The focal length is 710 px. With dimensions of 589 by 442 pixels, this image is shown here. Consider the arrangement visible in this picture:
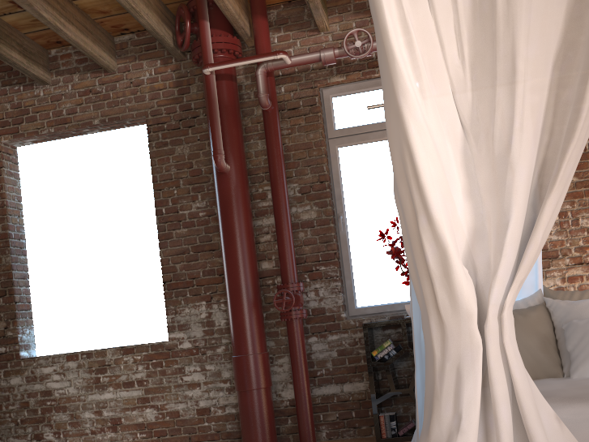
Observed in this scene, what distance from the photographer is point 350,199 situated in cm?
550

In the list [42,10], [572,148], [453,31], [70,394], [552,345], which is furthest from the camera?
[70,394]

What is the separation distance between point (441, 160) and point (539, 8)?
0.43 m

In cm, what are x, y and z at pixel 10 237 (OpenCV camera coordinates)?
(-235, 14, 603)

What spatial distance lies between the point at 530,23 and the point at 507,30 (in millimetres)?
56

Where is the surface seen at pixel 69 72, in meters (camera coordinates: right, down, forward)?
(-1.84, -1.21, 6.04)

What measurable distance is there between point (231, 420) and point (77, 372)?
1.34 m

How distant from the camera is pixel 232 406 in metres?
5.44

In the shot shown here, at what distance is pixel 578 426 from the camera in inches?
86.0

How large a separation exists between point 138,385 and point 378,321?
6.59 feet

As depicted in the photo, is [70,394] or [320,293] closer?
[320,293]

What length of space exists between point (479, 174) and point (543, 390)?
5.30 ft

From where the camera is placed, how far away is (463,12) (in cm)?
186

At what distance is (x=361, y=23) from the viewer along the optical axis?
553 cm

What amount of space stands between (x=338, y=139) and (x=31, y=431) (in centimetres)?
340

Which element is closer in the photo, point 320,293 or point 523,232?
point 523,232

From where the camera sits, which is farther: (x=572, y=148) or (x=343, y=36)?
(x=343, y=36)

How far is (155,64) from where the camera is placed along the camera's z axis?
5.88 m

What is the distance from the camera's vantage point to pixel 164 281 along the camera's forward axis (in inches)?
223

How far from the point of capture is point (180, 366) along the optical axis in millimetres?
5575

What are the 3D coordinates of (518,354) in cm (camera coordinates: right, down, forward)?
(56, 33, 174)

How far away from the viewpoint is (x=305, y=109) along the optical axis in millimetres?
5563

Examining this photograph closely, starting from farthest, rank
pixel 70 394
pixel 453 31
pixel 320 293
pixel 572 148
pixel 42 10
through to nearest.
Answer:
pixel 70 394, pixel 320 293, pixel 42 10, pixel 453 31, pixel 572 148
